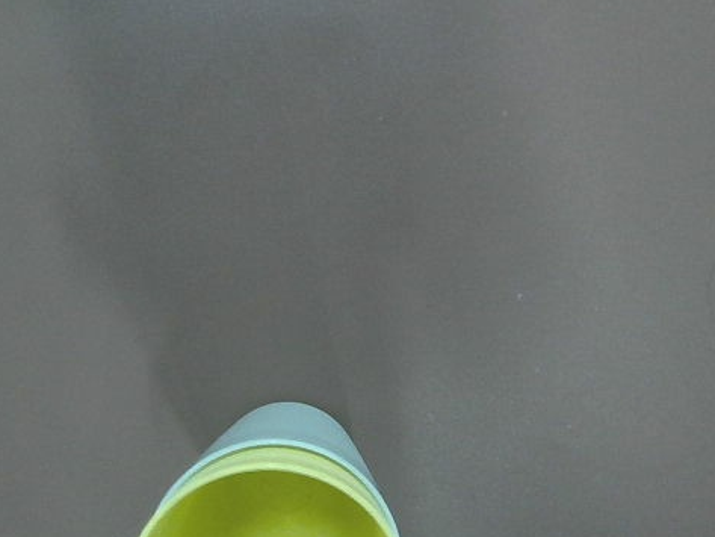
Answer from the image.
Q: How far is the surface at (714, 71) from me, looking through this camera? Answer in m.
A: about 0.285 m
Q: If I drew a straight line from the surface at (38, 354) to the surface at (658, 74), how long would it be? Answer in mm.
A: about 275 mm
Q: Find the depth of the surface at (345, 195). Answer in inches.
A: about 11.1 in
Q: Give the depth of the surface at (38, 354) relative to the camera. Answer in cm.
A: about 28.0 cm
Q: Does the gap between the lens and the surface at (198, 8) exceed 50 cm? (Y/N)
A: N
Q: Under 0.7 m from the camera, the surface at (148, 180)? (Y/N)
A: Y
